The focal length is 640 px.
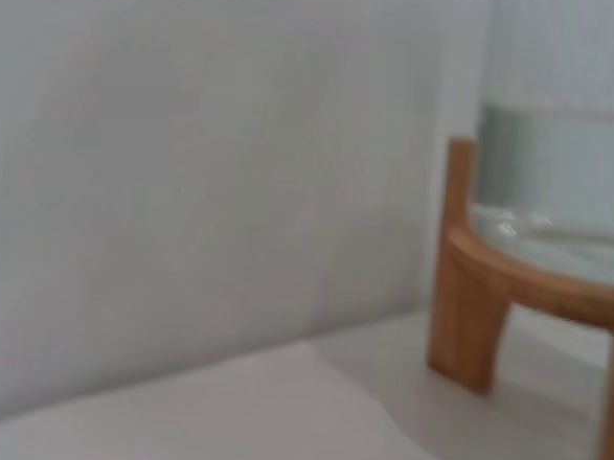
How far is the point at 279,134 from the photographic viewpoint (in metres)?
0.384

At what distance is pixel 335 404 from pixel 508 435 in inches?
3.64

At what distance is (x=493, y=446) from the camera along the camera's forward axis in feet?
1.072

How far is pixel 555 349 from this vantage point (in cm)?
44.1

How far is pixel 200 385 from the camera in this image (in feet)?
1.206

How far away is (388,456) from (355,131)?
0.671ft

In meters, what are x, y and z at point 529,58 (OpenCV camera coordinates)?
(0.094, -0.073, 0.275)

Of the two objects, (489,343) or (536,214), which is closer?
(536,214)

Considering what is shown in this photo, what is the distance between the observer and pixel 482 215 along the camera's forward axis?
301 mm

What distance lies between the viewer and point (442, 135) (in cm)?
46.8

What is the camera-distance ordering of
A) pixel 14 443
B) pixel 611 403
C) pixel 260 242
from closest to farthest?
pixel 611 403, pixel 14 443, pixel 260 242

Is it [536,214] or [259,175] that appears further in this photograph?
[259,175]

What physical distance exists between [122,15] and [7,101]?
0.068 m

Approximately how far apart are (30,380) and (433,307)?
0.767 feet

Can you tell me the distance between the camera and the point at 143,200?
1.136ft

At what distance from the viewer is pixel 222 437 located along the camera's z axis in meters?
0.320

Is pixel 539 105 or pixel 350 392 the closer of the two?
pixel 539 105

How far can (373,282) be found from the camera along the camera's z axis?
0.469 metres

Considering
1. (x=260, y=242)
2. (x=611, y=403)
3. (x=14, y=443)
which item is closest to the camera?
(x=611, y=403)

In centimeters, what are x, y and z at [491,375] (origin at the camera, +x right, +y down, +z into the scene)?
(10.9, 8.6, 38.0)

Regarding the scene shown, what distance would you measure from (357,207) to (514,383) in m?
0.150

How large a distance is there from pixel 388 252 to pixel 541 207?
0.651ft

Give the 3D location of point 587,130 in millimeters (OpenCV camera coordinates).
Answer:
(110, -39, 255)
